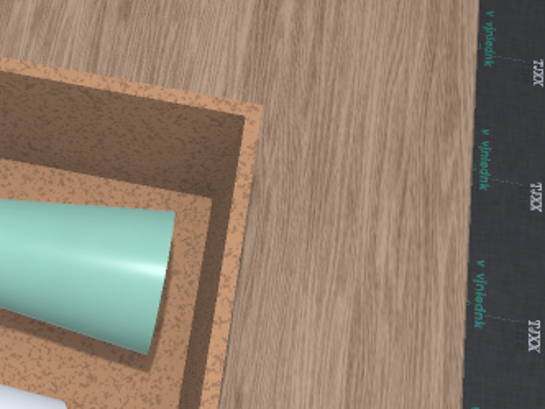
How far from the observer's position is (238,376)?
1.762ft

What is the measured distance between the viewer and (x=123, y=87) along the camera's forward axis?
1.524 feet

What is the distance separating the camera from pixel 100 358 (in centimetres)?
51.8

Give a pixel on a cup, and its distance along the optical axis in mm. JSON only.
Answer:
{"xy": [73, 266], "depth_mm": 454}

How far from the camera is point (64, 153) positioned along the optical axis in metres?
0.539

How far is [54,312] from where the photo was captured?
1.522ft

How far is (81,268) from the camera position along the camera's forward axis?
454 mm

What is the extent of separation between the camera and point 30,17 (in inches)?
23.89

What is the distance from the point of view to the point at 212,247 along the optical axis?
19.99 inches
